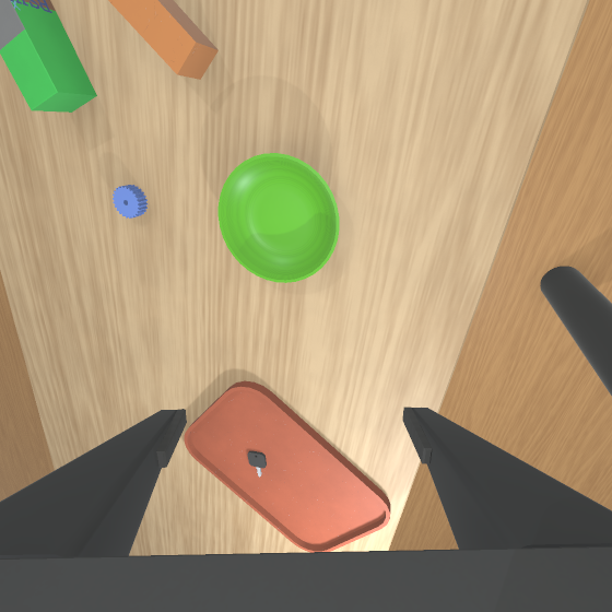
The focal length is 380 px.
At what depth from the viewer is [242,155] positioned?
375 mm

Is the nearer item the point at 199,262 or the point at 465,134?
the point at 465,134

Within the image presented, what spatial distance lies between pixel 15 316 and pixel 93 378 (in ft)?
0.493

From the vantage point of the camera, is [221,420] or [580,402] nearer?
[221,420]

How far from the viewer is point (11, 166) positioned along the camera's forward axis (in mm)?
464

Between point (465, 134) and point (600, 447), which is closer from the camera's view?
point (465, 134)

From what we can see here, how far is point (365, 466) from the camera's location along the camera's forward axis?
0.498m

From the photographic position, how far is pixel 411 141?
0.327m

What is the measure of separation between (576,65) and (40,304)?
1.063 m

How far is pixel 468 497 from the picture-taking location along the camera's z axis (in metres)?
0.079

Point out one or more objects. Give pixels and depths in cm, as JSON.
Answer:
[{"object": "key", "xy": [257, 460], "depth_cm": 54.5}, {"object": "tray", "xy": [293, 473], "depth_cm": 54.0}, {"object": "box", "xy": [42, 57], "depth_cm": 34.4}, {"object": "gear", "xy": [130, 201], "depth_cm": 41.8}, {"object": "bowl", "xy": [279, 218], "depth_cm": 38.7}, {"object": "block", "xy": [169, 34], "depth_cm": 31.2}]

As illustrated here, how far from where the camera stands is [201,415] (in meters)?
0.531

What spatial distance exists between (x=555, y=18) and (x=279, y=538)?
28.13 inches

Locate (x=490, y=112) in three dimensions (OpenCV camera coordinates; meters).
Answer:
(0.147, -0.155, 0.303)

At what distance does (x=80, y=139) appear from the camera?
42.1cm

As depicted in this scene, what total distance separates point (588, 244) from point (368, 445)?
0.768m

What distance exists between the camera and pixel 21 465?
2.106 meters

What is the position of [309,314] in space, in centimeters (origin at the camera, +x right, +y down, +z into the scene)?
(0.4, 0.9, 42.7)
